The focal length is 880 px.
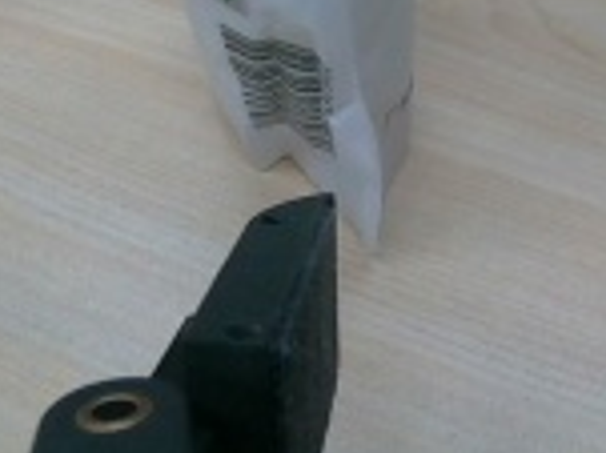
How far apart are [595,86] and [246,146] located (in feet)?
0.292

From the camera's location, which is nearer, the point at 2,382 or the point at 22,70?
the point at 2,382

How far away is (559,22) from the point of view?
0.231 metres

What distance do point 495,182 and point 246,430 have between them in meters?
0.133

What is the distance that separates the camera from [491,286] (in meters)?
0.176

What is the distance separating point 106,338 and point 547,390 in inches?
3.36

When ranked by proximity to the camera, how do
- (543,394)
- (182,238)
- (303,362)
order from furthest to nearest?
(182,238), (543,394), (303,362)

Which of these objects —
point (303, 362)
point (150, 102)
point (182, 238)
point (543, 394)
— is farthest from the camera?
point (150, 102)

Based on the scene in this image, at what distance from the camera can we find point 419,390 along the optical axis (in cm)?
16.2

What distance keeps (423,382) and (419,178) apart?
0.053 m

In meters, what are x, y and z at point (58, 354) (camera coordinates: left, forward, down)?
(0.046, 0.176, 0.024)

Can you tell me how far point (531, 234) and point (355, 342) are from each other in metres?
0.046

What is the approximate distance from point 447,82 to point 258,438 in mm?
159

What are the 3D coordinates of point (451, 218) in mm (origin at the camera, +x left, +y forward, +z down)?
(-33, 189, -2)

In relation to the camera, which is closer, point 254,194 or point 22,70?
point 254,194

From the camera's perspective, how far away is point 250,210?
0.641ft

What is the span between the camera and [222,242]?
0.190m

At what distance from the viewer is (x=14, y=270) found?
0.626 ft

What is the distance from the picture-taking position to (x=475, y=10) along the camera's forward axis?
237 millimetres

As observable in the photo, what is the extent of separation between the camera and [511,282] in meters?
0.176

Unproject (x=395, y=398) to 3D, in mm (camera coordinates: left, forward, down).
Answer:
(-18, 162, 32)

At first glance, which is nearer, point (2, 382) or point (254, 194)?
point (2, 382)

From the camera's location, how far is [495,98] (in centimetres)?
21.3
